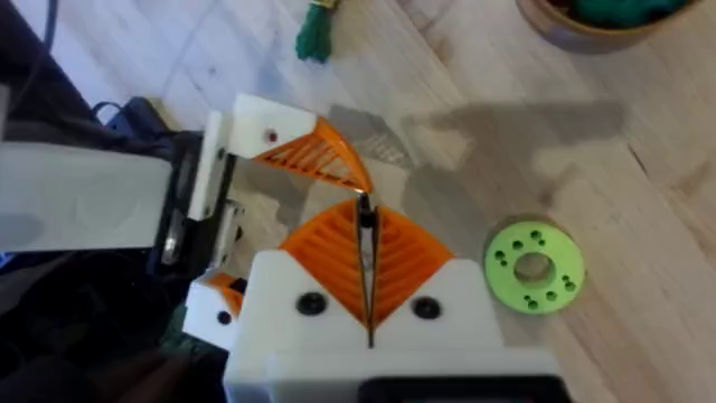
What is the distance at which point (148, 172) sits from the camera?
9.67 inches

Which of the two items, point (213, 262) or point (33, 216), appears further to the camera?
point (213, 262)

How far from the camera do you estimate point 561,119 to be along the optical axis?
15.00 inches

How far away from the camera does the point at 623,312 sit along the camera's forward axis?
39.8 centimetres

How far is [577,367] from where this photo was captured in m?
0.417

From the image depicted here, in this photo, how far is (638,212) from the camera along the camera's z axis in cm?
38.0

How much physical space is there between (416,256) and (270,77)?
13.16 inches

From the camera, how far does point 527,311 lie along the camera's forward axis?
39.8cm

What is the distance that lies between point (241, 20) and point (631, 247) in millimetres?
452

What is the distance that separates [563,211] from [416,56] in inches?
8.13

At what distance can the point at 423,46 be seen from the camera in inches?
15.62

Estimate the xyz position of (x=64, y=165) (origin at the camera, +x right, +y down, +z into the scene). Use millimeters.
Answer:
(-152, -16, 209)

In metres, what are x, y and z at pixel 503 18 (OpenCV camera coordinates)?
(0.130, -0.164, 0.377)

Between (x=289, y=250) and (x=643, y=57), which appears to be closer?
(x=289, y=250)

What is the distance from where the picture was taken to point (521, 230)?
15.31 inches

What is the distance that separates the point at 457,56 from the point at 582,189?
17.4cm

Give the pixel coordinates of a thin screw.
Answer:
(366,215)

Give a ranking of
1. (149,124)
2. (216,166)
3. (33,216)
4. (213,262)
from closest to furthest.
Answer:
(33,216)
(216,166)
(213,262)
(149,124)
